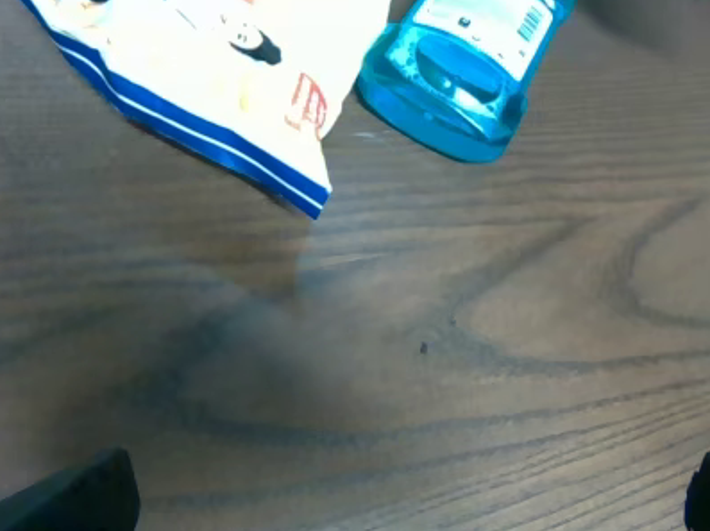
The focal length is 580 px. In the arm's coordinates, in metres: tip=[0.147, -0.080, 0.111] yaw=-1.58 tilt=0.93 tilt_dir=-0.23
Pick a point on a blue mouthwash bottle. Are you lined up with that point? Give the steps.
Blue mouthwash bottle: pixel (451, 63)
Going straight down, the gripper lands at: (307, 517)
Gap right in the picture ~ 0.043 m
Gap up in the picture ~ 0.188 m
Picture right, in the arm's axes = (cos(yaw), sin(yaw)) = (cos(-1.58), sin(-1.58)) = (-0.009, -1.000)
Picture up, in the arm's axes = (-sin(yaw), cos(yaw)) = (1.000, -0.009)
Move = gap right * picture right + gap up * picture up = 0.043 * (-0.009, -1.000) + 0.188 * (1.000, -0.009) = (0.188, -0.045) m
New position = tip + move = (0.147, -0.080) + (0.188, -0.045) = (0.335, -0.125) m
Distance to move = sqrt(0.188**2 + (-0.045)**2) = 0.193 m
Lined up (within 0.02 m)? 0.193 >= 0.02, so no
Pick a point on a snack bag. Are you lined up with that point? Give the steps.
Snack bag: pixel (220, 43)
Going straight down, the gripper lands at: (307, 517)
Gap right in the picture ~ -0.050 m
Gap up in the picture ~ 0.152 m
Picture right, in the arm's axes = (cos(yaw), sin(yaw)) = (cos(-1.58), sin(-1.58)) = (-0.009, -1.000)
Picture up, in the arm's axes = (-sin(yaw), cos(yaw)) = (1.000, -0.009)
Move = gap right * picture right + gap up * picture up = -0.050 * (-0.009, -1.000) + 0.152 * (1.000, -0.009) = (0.152, 0.049) m
New position = tip + move = (0.147, -0.080) + (0.152, 0.049) = (0.299, -0.031) m
Distance to move = sqrt(0.152**2 + 0.049**2) = 0.160 m
Lined up (within 0.02 m)? 0.160 >= 0.02, so no
